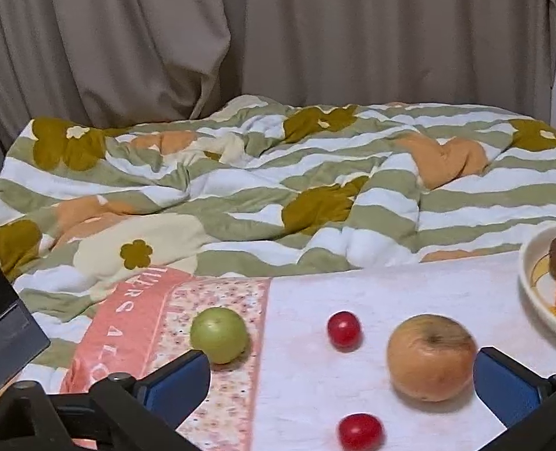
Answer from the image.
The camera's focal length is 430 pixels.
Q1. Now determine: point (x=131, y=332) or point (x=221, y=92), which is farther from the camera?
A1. Of the two, point (x=131, y=332) and point (x=221, y=92), the farther is point (x=221, y=92).

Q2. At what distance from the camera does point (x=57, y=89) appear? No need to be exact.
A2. Point (x=57, y=89) sits 5 feet from the camera.

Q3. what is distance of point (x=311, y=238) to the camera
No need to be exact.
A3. Seen from the camera, point (x=311, y=238) lies at a depth of 3 feet.

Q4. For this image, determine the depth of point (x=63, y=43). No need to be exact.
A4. The distance between the lens and point (x=63, y=43) is 4 feet.

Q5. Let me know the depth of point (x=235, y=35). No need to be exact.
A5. Looking through the camera, point (x=235, y=35) is about 4 feet away.

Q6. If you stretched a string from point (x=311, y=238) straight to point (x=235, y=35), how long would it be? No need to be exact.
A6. The 3D distance between point (x=311, y=238) and point (x=235, y=35) comes to 3 feet.

